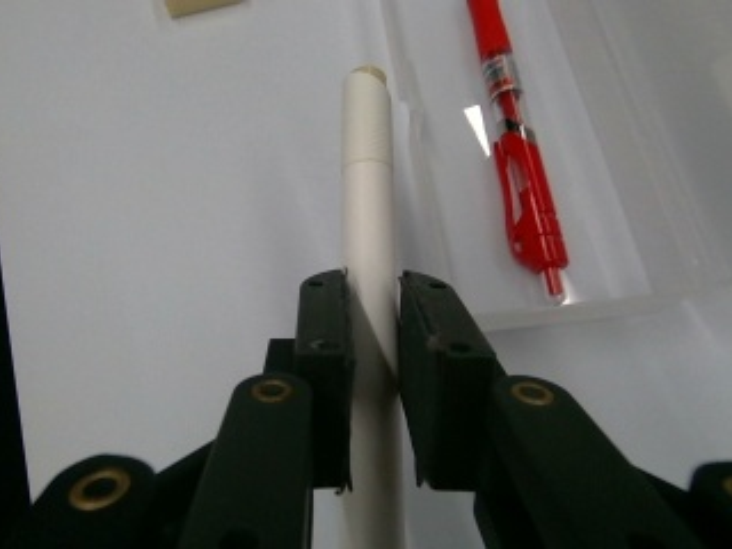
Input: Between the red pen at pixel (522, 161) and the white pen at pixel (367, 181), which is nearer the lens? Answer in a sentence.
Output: Comparing the white pen at pixel (367, 181) and the red pen at pixel (522, 161), the smaller distance from the camera belongs to the white pen.
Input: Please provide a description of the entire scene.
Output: A black two-jawed gripper extends from the bottom of the view, with a white, pen-like cylinder between its jaws. To the right, a red pen with a clip lies in a transparent plastic tray on a pale surface. Part of a small beige object is visible at the top left, and a dark area appears along the left edge.
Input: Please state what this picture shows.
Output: The picture shows a black gripper with its jaws around a white, pen-like cylinder, beside a clear tray containing a red pen.
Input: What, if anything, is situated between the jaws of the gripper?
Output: A white, pen-like cylindrical object.
